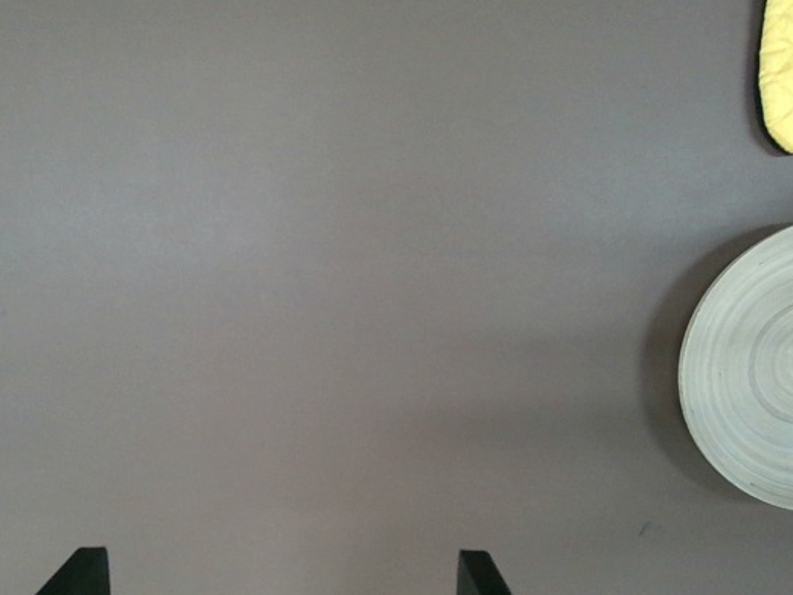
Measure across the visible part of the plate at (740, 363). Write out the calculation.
Real size ≈ 24.0 cm
Edge pixels: (741, 257), (741, 487)
Size in pixels = 487 − 257 = 230 px
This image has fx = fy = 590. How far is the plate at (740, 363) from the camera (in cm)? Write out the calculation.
Depth = focal length × real size / size in pixels = 590 × 24.0 / 230 = 61.6 cm
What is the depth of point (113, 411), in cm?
66.7
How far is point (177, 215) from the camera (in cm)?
62.9
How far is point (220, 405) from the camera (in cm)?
66.1
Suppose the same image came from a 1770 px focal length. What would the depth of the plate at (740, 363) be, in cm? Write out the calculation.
Depth = focal length × real size / size in pixels = 1770 × 24.0 / 230 = 184.7 cm
